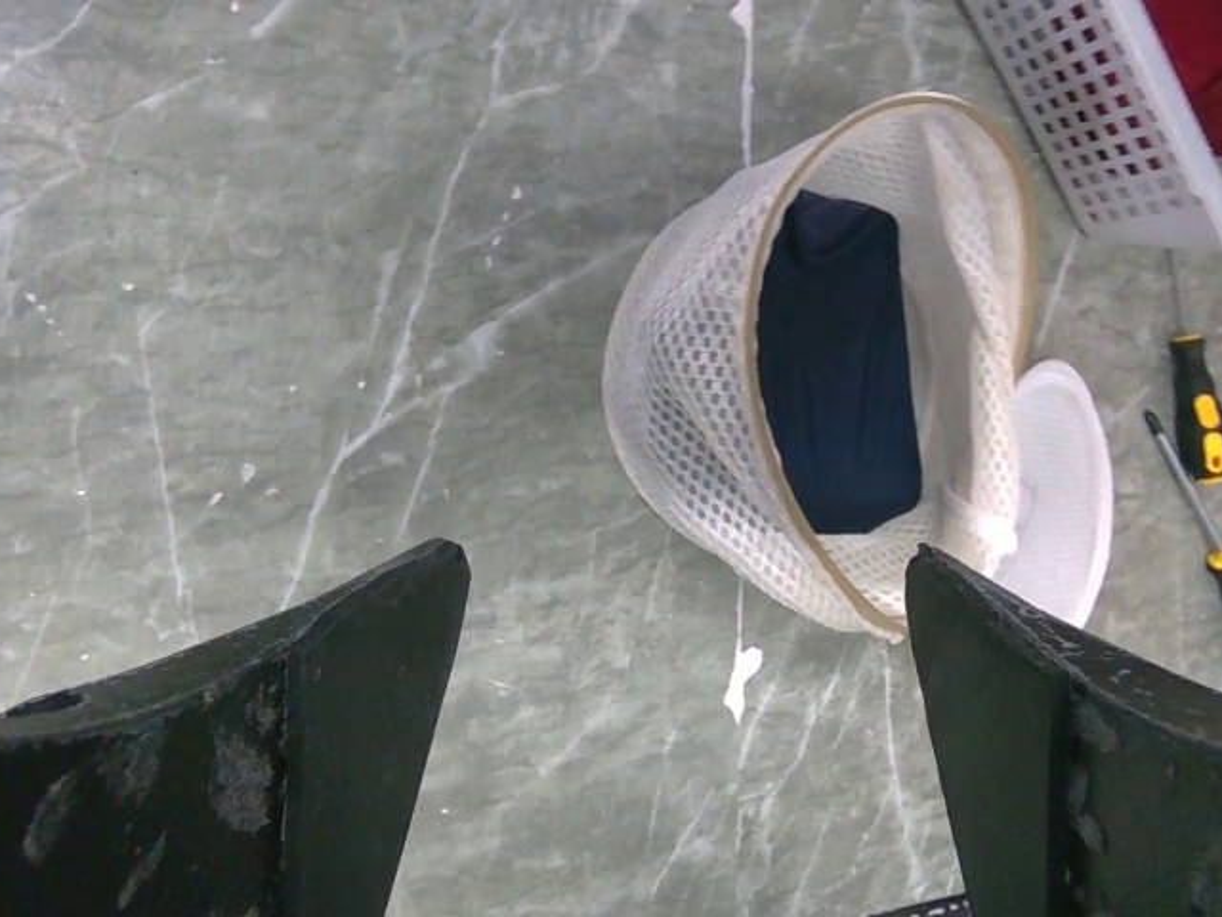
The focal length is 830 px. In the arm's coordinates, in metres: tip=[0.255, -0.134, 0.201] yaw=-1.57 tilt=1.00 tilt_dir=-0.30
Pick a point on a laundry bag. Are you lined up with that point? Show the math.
Laundry bag: at (917, 157)
Going straight down, the gripper lands at: (492, 525)
Gap right in the image ≈ 0.113 m
Gap up in the image ≈ 0.124 m
Image right, in the arm's axes = (cos(yaw), sin(yaw)) = (cos(-1.57), sin(-1.57)) = (0.001, -1.000)
Image up, in the arm's axes = (-sin(yaw), cos(yaw)) = (1.000, 0.001)
Move = gap right × image right + gap up × image up = 0.113 × (0.001, -1.000) + 0.124 × (1.000, 0.001) = (0.124, -0.113) m
New position = tip + move = (0.255, -0.134) + (0.124, -0.113) = (0.379, -0.247) m
Length of the move = √(0.124² + (-0.113)²) = 0.168 m
Lined up (within 0.02 m)? 0.168 ≥ 0.02, so no
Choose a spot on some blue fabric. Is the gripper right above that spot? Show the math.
Blue fabric: at (833, 342)
Going straight down, the gripper lands at: (492, 525)
Gap right in the image ≈ 0.125 m
Gap up in the image ≈ 0.075 m
Image right, in the arm's axes = (cos(yaw), sin(yaw)) = (cos(-1.57), sin(-1.57)) = (0.001, -1.000)
Image up, in the arm's axes = (-sin(yaw), cos(yaw)) = (1.000, 0.001)
Move = gap right × image right + gap up × image up = 0.125 × (0.001, -1.000) + 0.075 × (1.000, 0.001) = (0.075, -0.125) m
New position = tip + move = (0.255, -0.134) + (0.075, -0.125) = (0.330, -0.259) m
Length of the move = √(0.075² + (-0.125)²) = 0.146 m
Lined up (within 0.02 m)? 0.146 ≥ 0.02, so no
